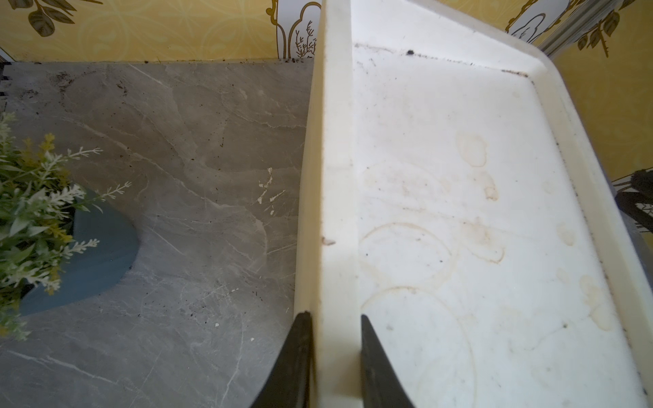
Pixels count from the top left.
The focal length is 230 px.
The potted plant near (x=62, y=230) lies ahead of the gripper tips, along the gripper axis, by 9.2 centimeters.
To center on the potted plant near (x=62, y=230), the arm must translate left.
